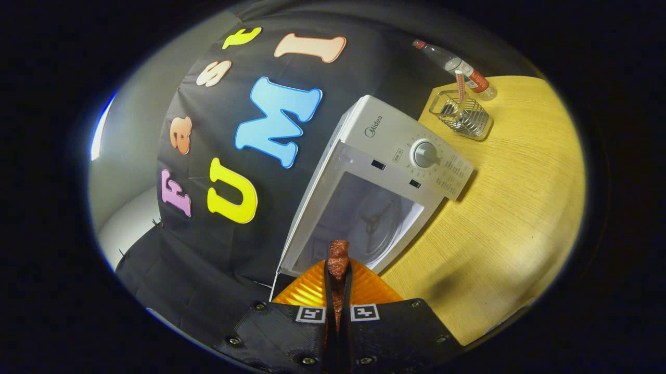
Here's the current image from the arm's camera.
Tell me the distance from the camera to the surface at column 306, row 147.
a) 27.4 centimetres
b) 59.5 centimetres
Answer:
b
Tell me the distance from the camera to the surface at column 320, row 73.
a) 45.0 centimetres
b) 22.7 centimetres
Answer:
a
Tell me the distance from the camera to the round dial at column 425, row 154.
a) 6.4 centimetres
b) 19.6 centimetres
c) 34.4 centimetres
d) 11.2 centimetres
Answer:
b
